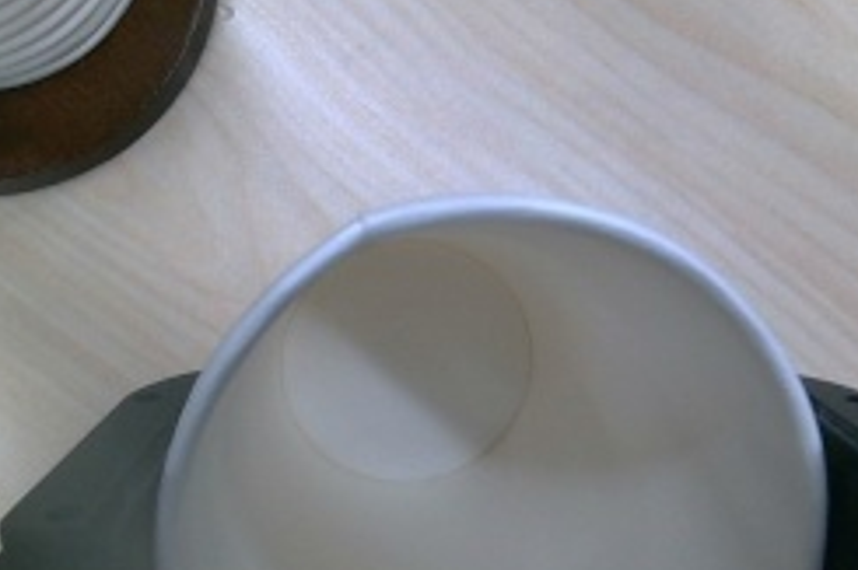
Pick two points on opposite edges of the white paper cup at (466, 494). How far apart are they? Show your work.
Real span: about 6.3 cm
Edges: (162, 494), (821, 494)
Span in the image = 821 - 162 = 659 px
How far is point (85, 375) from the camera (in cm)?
17.0
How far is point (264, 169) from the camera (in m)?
0.17
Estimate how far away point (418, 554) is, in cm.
11.2
